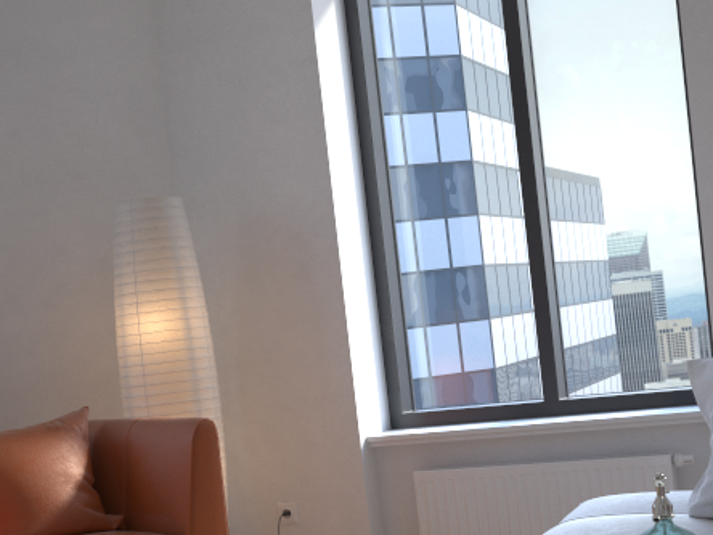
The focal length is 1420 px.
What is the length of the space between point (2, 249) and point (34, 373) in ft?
1.55

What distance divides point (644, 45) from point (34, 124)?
2.28 metres

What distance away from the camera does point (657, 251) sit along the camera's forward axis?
535 centimetres

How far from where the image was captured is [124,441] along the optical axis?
4576mm

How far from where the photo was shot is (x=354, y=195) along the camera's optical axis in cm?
552

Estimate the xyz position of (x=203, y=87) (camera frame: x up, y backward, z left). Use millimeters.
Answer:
(684, -5505, 588)

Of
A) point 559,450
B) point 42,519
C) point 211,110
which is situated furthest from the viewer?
point 211,110

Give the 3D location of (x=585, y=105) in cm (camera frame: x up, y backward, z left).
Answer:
(60, -545, -85)

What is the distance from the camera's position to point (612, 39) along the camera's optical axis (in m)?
5.41

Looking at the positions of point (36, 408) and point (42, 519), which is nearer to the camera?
point (42, 519)

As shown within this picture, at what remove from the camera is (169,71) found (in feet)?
18.2

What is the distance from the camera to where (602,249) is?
5422mm

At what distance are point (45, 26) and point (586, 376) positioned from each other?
7.98 feet

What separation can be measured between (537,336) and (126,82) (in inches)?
72.5

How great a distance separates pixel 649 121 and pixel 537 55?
50 centimetres

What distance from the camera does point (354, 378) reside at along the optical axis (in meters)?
5.29

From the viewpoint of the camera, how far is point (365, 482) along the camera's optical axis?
528 centimetres

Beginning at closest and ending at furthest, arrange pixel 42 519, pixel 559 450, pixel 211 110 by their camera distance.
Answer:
pixel 42 519 → pixel 559 450 → pixel 211 110

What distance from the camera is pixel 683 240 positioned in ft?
17.4

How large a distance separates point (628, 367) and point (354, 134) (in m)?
1.38

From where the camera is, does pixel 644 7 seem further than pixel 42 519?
Yes

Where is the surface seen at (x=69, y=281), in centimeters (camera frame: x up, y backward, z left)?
(-5, -535, 108)
